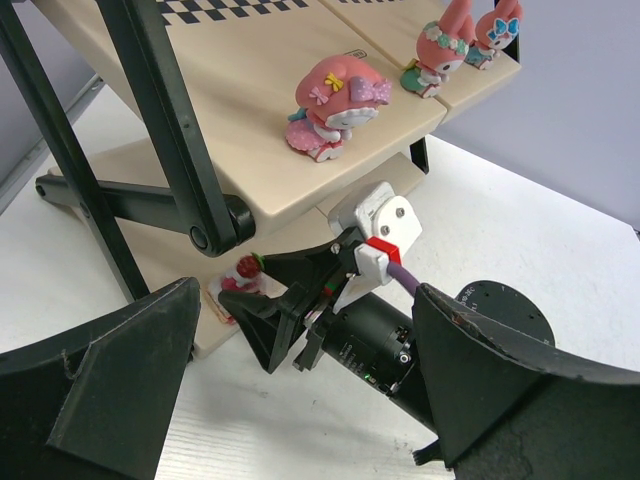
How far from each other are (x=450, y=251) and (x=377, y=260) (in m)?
0.446

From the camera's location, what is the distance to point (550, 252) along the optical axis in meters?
0.718

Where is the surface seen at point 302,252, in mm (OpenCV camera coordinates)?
(-13, 7, 344)

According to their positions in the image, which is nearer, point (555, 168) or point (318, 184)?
point (318, 184)

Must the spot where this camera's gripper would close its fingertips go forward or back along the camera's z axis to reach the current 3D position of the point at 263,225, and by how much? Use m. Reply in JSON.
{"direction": "forward", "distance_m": 0.054}

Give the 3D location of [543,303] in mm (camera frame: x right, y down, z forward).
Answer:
(363, 95, 628)

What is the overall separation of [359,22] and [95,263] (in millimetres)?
349

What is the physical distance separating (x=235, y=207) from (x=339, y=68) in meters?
0.087

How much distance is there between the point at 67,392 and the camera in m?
0.072

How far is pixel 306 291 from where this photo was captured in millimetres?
244

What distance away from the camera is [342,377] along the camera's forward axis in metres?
0.420

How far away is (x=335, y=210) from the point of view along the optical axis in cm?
22.1

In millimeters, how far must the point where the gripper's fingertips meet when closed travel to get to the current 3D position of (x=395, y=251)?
69

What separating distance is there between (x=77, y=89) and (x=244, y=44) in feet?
1.020

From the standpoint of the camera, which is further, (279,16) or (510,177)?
(510,177)

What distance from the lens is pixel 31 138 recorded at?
446 millimetres

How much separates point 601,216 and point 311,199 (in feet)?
3.073

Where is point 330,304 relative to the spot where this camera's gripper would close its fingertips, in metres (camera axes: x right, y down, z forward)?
(0.013, 0.021, 0.101)

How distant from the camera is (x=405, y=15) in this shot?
438 millimetres

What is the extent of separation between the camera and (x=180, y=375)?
0.133 meters

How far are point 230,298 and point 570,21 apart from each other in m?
0.702

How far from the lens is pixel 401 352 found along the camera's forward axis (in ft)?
0.843

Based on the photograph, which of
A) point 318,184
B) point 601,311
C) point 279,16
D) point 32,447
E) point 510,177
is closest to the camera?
point 32,447

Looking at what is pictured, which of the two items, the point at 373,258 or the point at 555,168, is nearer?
the point at 373,258

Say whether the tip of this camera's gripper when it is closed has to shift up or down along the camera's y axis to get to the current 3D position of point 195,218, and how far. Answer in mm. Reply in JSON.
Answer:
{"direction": "up", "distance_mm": 29}

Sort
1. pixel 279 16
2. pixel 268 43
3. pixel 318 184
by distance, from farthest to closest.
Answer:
pixel 279 16 → pixel 268 43 → pixel 318 184

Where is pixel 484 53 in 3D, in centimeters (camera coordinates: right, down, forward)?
(17.9, -20.5, 41.9)
